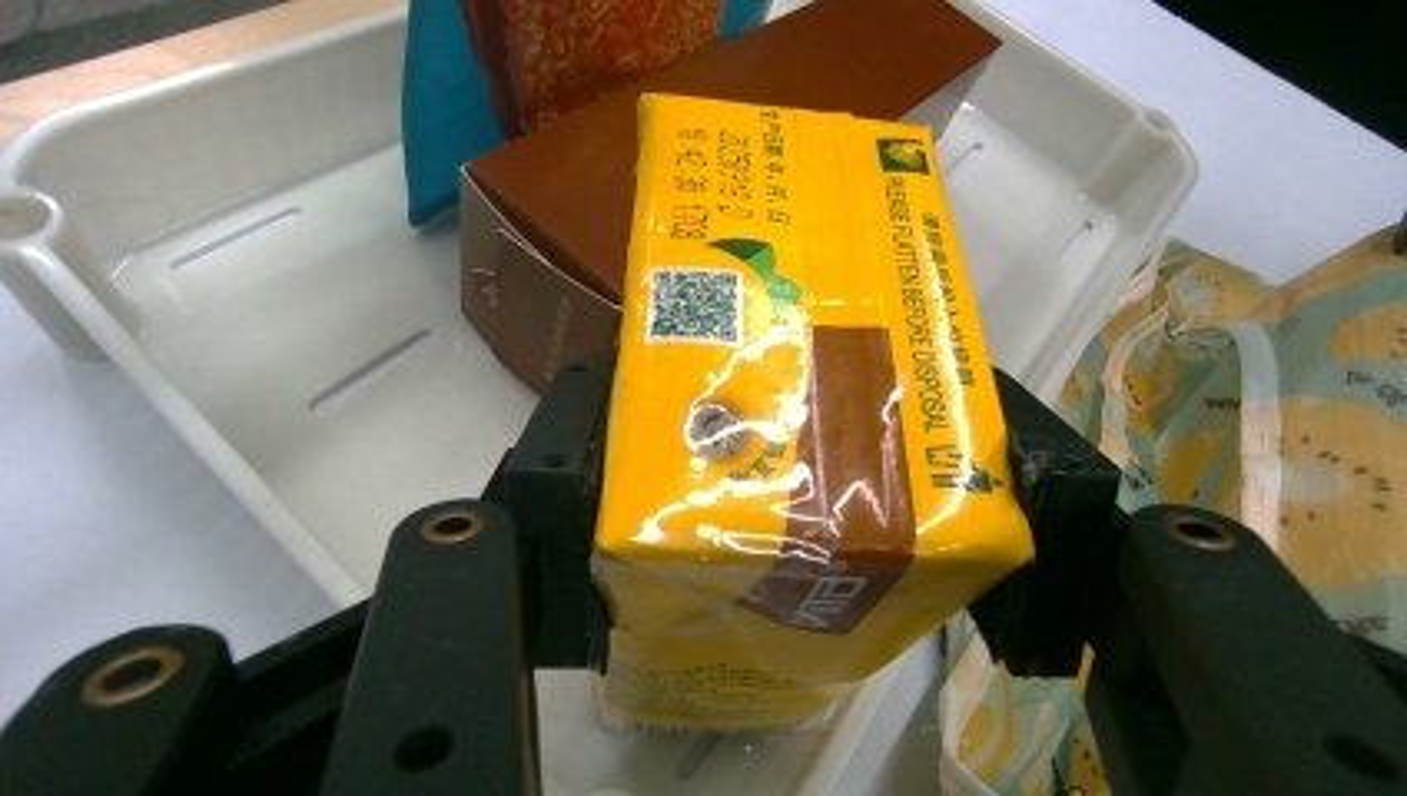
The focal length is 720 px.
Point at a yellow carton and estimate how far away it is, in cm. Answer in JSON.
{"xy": [814, 522], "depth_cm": 6.9}
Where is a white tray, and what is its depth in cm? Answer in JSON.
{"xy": [217, 260], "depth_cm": 18.6}
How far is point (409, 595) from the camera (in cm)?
6.1
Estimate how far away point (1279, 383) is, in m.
0.17
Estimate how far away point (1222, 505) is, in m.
0.16
